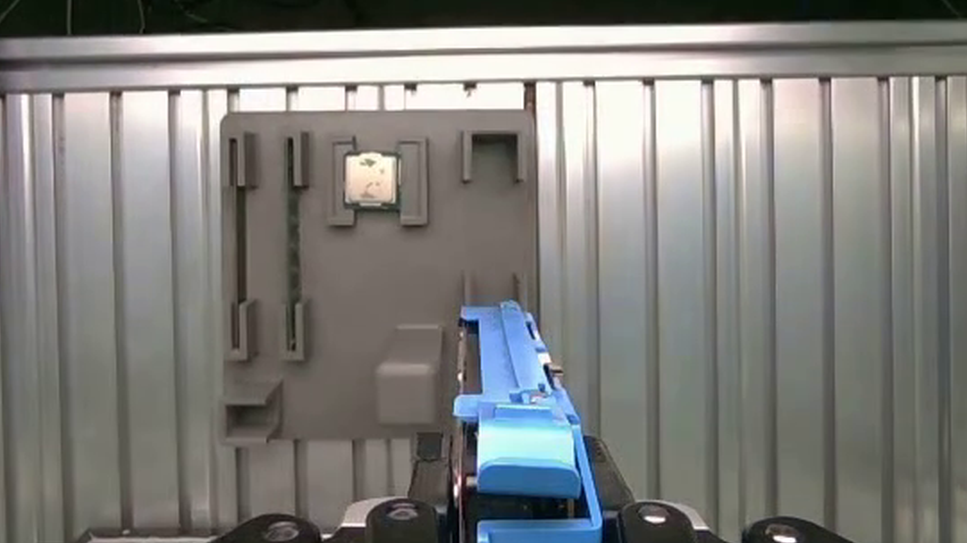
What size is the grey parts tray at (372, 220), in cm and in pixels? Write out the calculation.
Real span: about 21.5 cm
Edges: (378, 113), (381, 437)
Span in pixels = sqrt((381 - 378)^2 + (437 - 113)^2) = 324 px
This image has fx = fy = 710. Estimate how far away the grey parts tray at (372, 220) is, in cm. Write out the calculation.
Distance from the camera = focal length * real span / span in pixels = 710 * 21.5 / 324 = 47.1 cm
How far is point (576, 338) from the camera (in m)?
0.477
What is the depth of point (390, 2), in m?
1.312
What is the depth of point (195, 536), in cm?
46.8
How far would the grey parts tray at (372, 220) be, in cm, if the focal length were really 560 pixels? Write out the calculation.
Distance from the camera = focal length * real span / span in pixels = 560 * 21.5 / 324 = 37.2 cm
